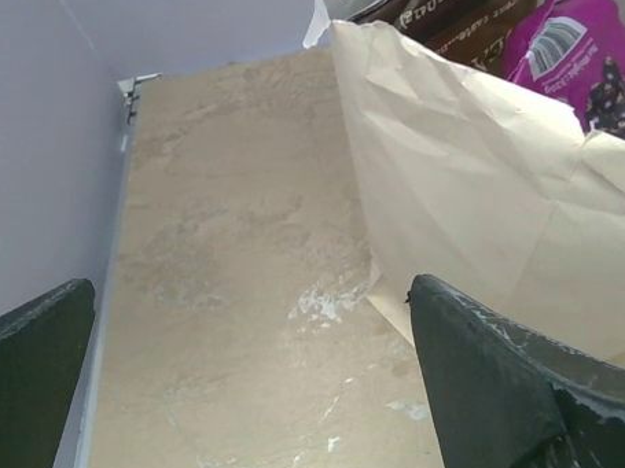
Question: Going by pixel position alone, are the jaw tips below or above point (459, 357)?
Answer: above

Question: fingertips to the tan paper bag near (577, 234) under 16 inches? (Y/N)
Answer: Y

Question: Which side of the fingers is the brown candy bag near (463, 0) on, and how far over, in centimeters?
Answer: right: 12.4

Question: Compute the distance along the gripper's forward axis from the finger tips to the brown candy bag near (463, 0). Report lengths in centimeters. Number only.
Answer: 23.1

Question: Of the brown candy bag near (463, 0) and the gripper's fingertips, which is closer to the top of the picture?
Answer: the brown candy bag near (463, 0)

